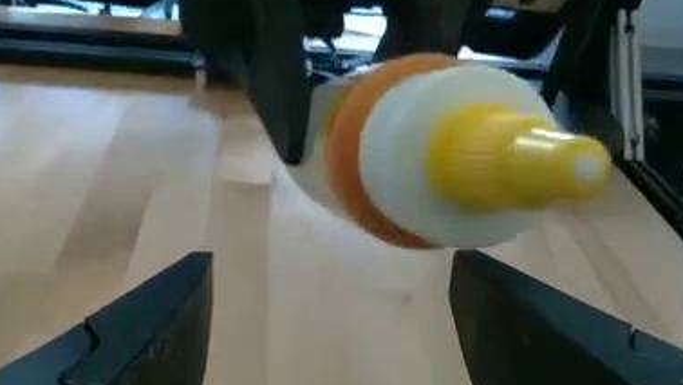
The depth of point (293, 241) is 43 cm.
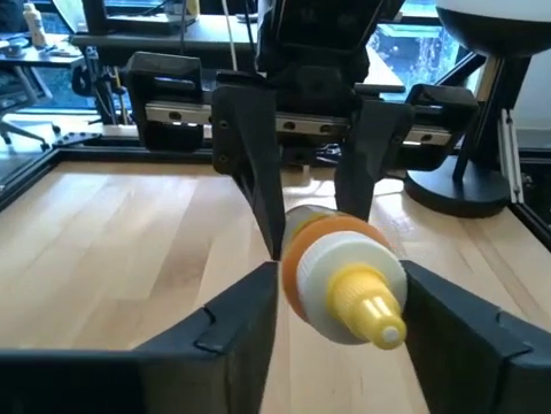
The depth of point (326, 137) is 21 cm.
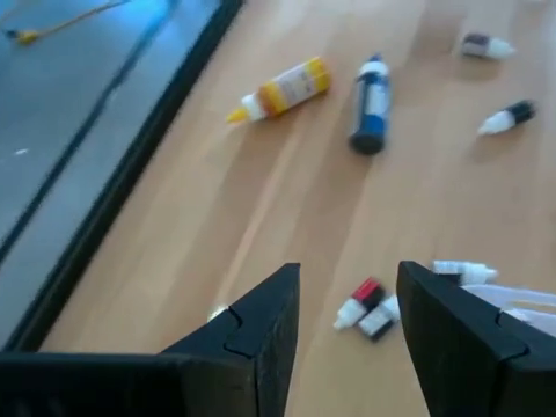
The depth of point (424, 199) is 33 cm.
